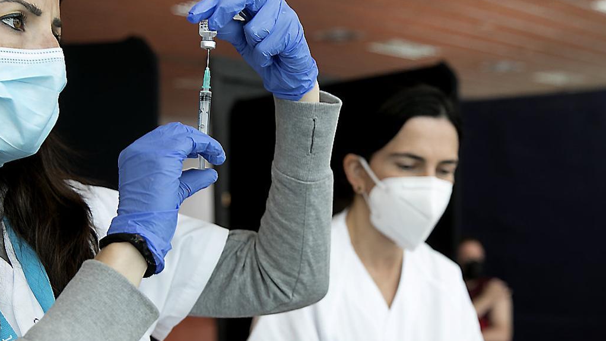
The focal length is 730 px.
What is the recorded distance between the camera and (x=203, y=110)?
98 cm

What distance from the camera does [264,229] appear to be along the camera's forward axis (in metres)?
1.03

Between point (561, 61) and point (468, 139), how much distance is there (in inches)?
127

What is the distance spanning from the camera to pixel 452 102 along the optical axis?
5.99 ft

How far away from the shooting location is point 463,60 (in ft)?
21.0

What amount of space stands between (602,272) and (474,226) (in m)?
0.66

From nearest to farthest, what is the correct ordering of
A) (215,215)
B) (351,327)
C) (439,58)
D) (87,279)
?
(87,279)
(351,327)
(215,215)
(439,58)

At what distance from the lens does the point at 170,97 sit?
760 centimetres

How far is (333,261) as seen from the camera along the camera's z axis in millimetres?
1548

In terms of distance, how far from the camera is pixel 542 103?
3.35m

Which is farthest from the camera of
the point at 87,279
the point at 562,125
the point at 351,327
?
the point at 562,125

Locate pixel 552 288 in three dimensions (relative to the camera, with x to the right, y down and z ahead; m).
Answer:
(1.18, 0.56, 3.39)

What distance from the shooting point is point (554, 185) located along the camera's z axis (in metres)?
3.35

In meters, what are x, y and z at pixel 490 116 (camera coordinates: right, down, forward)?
(0.92, -0.26, 3.54)

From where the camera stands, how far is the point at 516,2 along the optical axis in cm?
396

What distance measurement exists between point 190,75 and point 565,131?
2.93m

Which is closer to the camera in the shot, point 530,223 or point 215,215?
point 215,215

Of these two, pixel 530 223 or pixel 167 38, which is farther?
pixel 167 38

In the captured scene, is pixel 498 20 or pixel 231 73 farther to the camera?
pixel 498 20

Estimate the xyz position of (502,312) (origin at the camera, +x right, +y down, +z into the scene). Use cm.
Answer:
(86, 61, 308)

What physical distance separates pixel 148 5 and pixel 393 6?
52.2 inches

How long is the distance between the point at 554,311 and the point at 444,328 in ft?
6.74

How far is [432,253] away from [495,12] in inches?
111
